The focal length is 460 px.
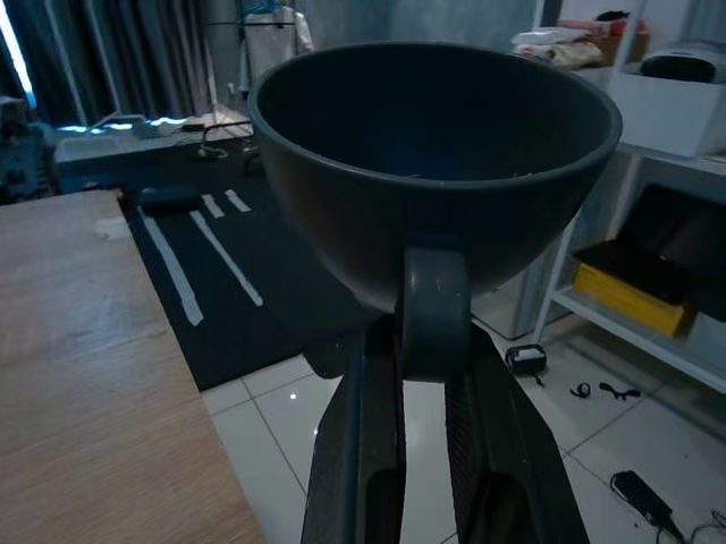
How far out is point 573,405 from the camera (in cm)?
108.9

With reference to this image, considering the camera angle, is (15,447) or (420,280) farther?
(15,447)

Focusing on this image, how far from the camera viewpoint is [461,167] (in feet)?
0.523

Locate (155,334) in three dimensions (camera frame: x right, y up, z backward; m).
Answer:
(-0.137, -0.044, -0.302)

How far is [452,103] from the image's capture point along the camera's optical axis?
15.2 cm

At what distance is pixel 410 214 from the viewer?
0.271ft

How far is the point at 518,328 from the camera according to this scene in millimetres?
1270

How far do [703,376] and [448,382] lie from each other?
3.579 feet

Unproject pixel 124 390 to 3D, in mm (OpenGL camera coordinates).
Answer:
(-135, -69, -257)

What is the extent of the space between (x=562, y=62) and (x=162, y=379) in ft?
3.357

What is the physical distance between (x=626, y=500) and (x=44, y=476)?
1001 millimetres

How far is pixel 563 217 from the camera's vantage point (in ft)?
0.334

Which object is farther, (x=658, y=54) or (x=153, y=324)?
(x=658, y=54)

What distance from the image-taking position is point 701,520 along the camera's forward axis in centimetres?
85.5

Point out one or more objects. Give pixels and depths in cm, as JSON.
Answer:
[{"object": "bowl", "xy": [437, 149], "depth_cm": 16.0}]

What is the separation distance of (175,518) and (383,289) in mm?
157

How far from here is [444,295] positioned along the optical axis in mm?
79

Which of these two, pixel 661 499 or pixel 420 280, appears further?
pixel 661 499
